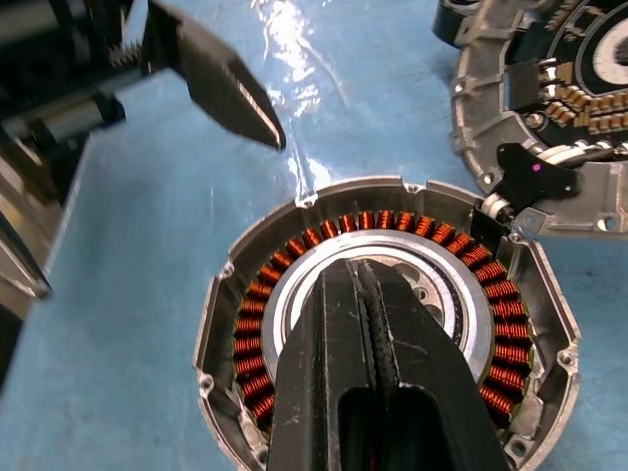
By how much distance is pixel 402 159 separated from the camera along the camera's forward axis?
0.176 metres

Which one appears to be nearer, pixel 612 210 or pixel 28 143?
pixel 612 210

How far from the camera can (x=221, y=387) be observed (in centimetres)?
10.0

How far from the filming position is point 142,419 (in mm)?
124

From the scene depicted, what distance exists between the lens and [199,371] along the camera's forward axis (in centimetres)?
9.8

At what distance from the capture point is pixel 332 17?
0.285 m

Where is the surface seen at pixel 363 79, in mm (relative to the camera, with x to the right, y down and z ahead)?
(28, -89, 225)

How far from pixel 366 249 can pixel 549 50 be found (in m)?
0.073

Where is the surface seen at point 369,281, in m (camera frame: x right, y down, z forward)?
(0.013, 0.011, 0.092)

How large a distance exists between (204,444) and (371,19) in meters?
0.273

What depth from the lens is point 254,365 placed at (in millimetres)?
103

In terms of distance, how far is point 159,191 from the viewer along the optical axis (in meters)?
0.199

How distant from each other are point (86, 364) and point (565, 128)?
17.1 cm

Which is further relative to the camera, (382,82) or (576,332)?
(382,82)

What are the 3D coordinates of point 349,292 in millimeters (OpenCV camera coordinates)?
(8, 12, 84)

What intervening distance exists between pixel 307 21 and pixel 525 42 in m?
0.218

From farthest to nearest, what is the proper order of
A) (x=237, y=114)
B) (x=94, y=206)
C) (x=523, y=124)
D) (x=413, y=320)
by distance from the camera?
(x=94, y=206), (x=237, y=114), (x=523, y=124), (x=413, y=320)

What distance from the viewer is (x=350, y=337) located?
0.066 meters

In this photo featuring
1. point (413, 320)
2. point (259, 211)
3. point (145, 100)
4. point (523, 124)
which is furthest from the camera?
point (145, 100)

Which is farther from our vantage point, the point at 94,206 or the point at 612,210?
the point at 94,206

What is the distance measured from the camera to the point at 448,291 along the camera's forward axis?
0.103 meters

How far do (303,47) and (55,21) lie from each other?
0.577 feet

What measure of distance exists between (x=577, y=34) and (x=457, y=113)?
34 millimetres
